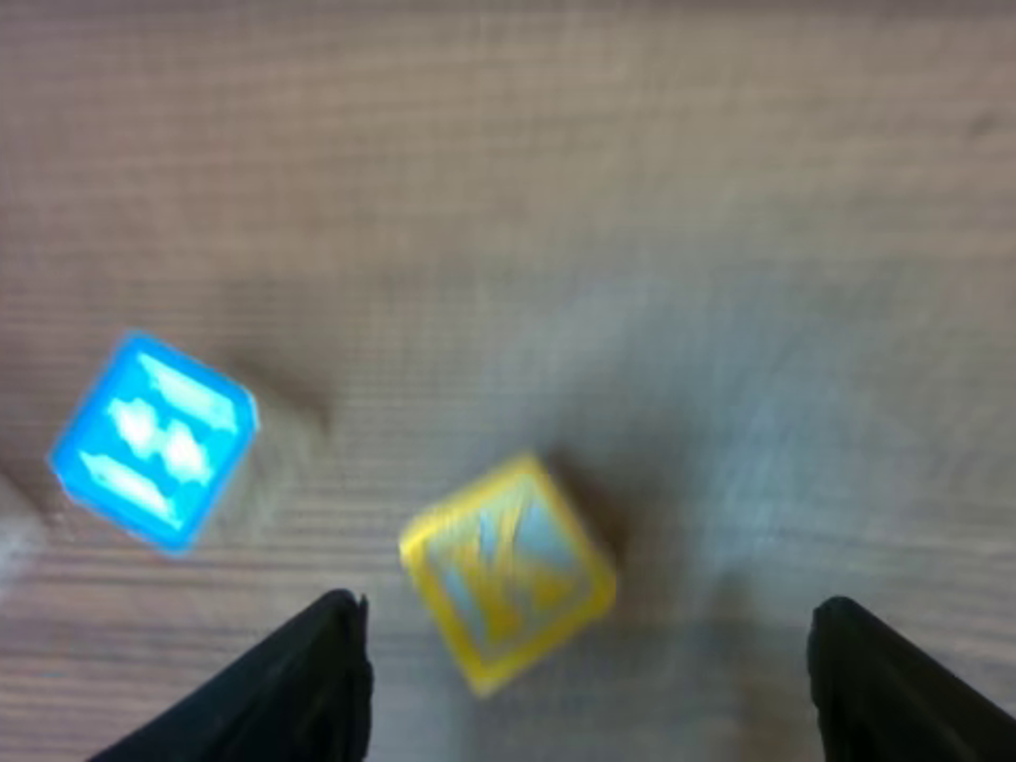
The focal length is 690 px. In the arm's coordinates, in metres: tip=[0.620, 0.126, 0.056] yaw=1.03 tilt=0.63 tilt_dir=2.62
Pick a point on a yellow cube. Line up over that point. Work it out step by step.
Yellow cube: pixel (511, 570)
Where the gripper would land: (612, 599)
Offset right in the picture ≈ -0.018 m
Offset up in the picture ≈ 0.005 m
Picture right, in the arm's axes = (cos(yaw), sin(yaw)) = (cos(1.03), sin(1.03)) = (0.515, 0.857)
Picture up, in the arm's axes = (-sin(yaw), cos(yaw)) = (-0.857, 0.515)
Move = offset right × picture right + offset up × picture up = -0.018 × (0.515, 0.857) + 0.005 × (-0.857, 0.515) = (-0.014, -0.013) m
Target = tip + move = (0.620, 0.126) + (-0.014, -0.013) = (0.606, 0.113) m
Length of the move = √((-0.014)² + (-0.013)²) = 0.019 m
Already lined up (within 0.02 m)? 0.019 < 0.02, so yes
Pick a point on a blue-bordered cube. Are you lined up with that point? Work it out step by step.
Blue-bordered cube: pixel (153, 445)
Where the gripper would land: (612, 599)
Offset right in the picture ≈ -0.087 m
Offset up in the picture ≈ 0.027 m
Picture right, in the arm's axes = (cos(yaw), sin(yaw)) = (cos(1.03), sin(1.03)) = (0.515, 0.857)
Picture up, in the arm's axes = (-sin(yaw), cos(yaw)) = (-0.857, 0.515)
Move = offset right × picture right + offset up × picture up = -0.087 × (0.515, 0.857) + 0.027 × (-0.857, 0.515) = (-0.068, -0.061) m
Target = tip + move = (0.620, 0.126) + (-0.068, -0.061) = (0.552, 0.065) m
Length of the move = √((-0.068)² + (-0.061)²) = 0.091 m
Lined up (within 0.02 m)? 0.091 ≥ 0.02, so no
